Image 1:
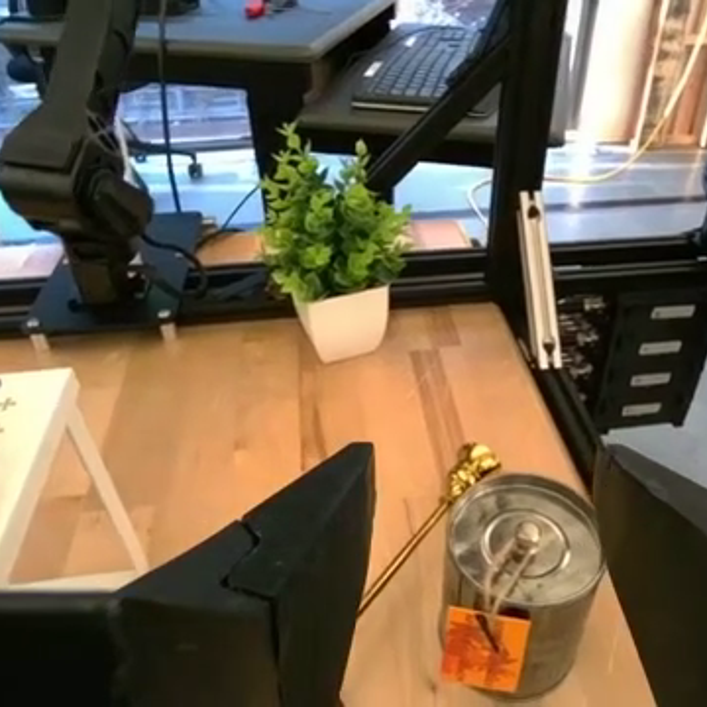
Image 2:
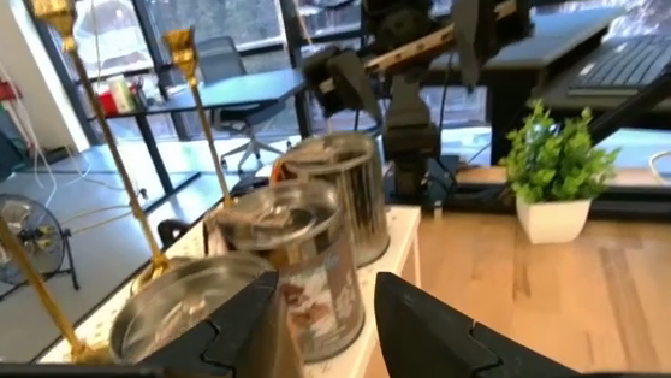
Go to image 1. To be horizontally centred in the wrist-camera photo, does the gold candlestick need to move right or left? left
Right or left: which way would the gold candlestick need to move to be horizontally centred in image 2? right
